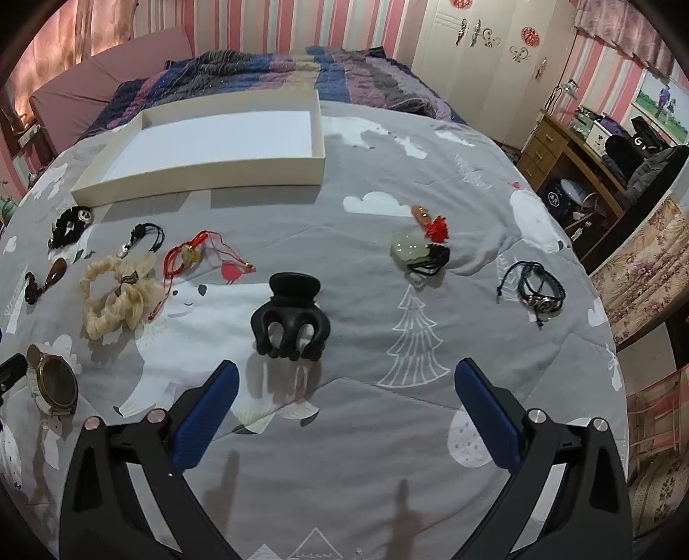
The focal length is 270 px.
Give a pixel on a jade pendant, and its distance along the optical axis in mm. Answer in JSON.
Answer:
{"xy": [409, 248], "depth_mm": 231}

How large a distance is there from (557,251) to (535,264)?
3.08 inches

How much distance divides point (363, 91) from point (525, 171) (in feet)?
5.675

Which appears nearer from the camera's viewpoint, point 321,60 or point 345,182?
point 345,182

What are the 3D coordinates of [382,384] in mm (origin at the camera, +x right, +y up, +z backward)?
(24, -68, -166)

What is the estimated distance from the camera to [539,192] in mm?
1720

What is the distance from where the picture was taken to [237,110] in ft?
1.134

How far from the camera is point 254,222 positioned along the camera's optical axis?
22.4 cm

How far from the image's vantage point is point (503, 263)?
245mm

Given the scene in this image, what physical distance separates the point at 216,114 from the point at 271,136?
0.476ft

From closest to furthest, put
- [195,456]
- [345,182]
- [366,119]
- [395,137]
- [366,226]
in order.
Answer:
[195,456], [366,226], [345,182], [395,137], [366,119]

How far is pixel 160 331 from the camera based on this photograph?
6.21 inches

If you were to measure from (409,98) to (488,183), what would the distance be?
0.906 metres

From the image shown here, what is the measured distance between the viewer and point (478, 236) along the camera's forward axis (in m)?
0.257

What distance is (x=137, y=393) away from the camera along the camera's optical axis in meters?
0.131

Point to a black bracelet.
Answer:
(538, 289)

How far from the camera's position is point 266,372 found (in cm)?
15.9

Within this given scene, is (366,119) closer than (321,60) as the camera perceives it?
Yes

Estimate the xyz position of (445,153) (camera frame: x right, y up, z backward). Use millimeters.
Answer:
(150, 195, -346)
